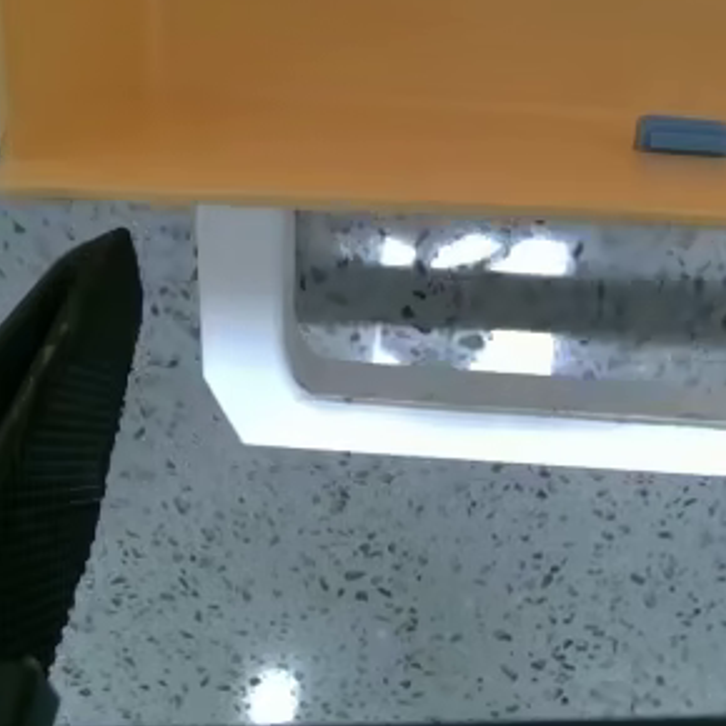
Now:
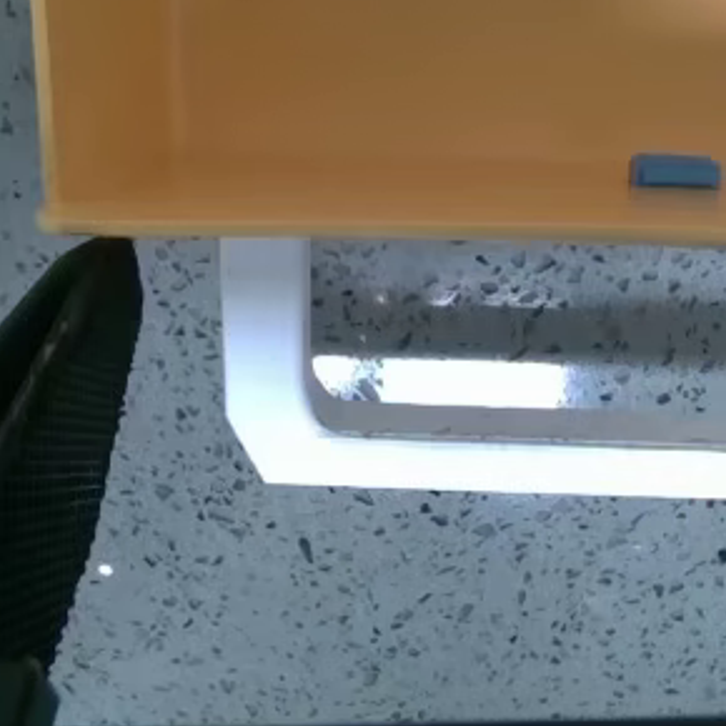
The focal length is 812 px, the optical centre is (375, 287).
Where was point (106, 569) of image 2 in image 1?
hidden
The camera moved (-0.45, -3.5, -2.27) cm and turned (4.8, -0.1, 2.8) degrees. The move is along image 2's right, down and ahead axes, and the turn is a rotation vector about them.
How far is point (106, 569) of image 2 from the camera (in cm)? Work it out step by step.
Match in image 1: hidden, so can't triangulate
Estimated depth ≈ 20.8 cm
